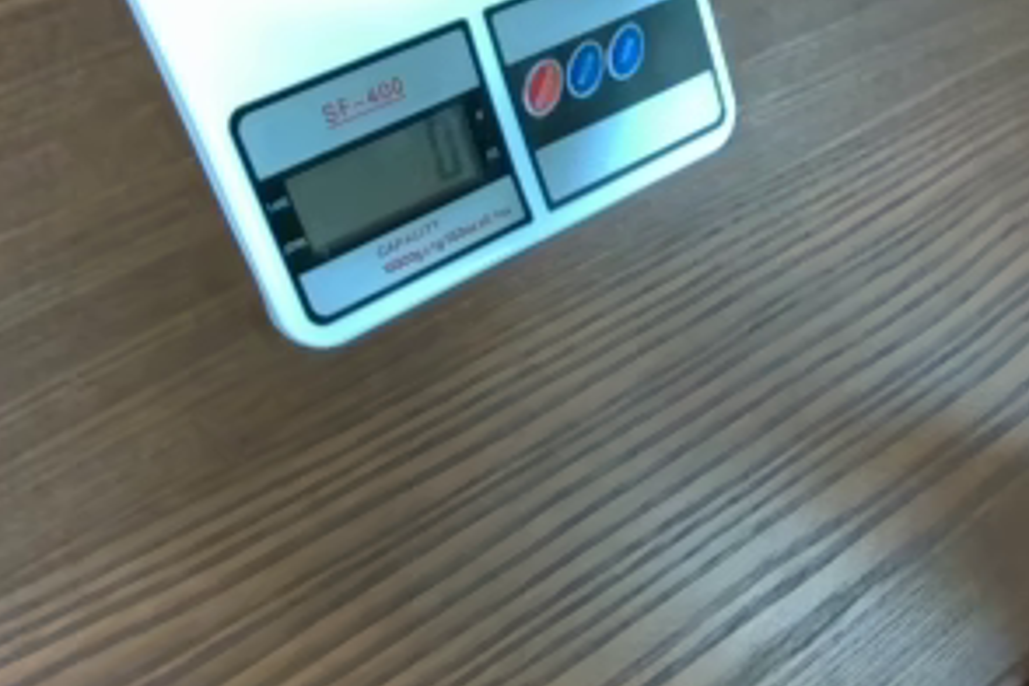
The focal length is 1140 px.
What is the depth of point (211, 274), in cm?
27.8
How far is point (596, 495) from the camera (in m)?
0.334
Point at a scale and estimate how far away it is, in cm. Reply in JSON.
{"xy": [442, 64], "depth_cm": 28.3}
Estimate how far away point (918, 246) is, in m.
0.393
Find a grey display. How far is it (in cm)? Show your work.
Pixel: (411, 166)
Edge pixels: (298, 219), (470, 141)
Size in pixels = sqrt((470 - 298)**2 + (219 - 141)**2) = 189 px
Actual size ~ 4.9 cm
Distance from the camera = focal length * actual size / size in pixels = 1140 * 4.9 / 189 = 29.6 cm
